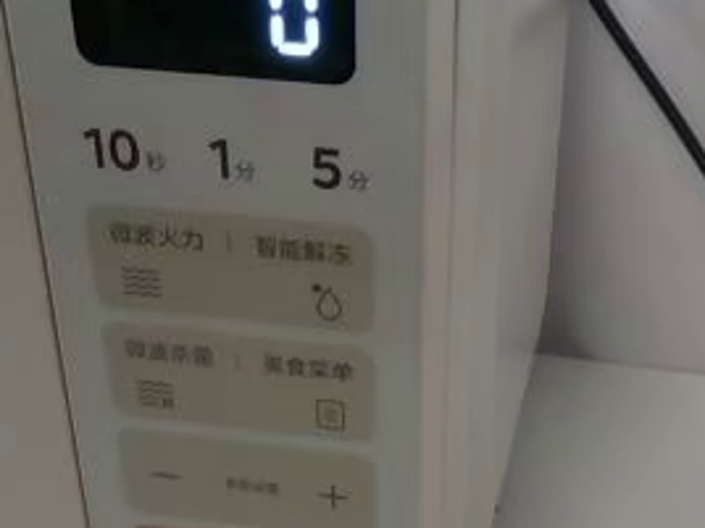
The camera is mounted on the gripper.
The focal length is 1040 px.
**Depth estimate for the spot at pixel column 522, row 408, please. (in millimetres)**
481

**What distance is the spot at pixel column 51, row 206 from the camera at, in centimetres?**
21.9

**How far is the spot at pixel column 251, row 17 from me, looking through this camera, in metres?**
0.192

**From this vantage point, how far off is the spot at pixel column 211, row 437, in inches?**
9.1

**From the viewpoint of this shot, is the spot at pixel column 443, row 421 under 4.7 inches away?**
no

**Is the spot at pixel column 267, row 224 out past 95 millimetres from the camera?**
yes

